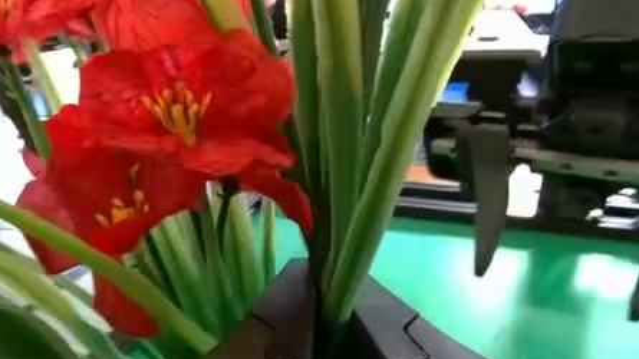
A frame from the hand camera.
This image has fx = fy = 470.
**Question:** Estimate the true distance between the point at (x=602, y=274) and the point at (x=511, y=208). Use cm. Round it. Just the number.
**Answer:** 12

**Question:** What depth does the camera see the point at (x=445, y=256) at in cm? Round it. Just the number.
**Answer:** 50

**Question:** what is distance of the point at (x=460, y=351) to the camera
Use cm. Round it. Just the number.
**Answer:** 6

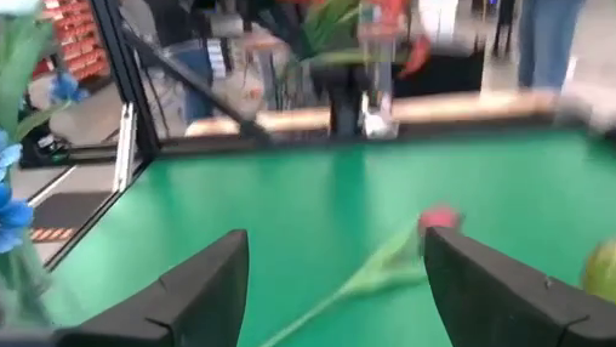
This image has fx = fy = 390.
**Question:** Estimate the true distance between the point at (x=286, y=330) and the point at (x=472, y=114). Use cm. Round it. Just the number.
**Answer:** 52

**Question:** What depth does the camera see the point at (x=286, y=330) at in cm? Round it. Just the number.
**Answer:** 34

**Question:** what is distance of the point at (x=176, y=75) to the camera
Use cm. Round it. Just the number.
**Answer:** 64

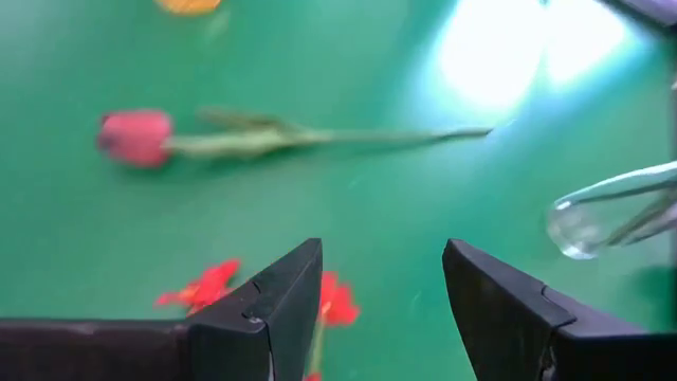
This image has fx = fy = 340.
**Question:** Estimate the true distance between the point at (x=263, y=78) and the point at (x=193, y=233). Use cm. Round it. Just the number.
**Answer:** 15

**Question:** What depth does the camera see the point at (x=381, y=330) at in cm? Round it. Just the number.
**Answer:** 24

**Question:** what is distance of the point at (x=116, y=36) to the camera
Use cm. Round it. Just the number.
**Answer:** 28

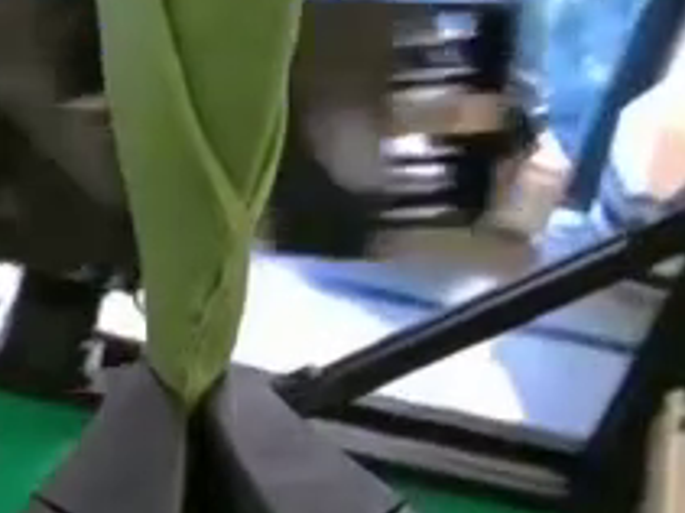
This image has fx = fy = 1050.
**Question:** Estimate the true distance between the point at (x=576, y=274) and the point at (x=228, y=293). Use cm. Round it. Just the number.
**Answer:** 56

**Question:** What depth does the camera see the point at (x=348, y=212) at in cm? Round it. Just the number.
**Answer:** 24

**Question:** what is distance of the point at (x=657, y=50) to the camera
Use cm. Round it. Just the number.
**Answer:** 364

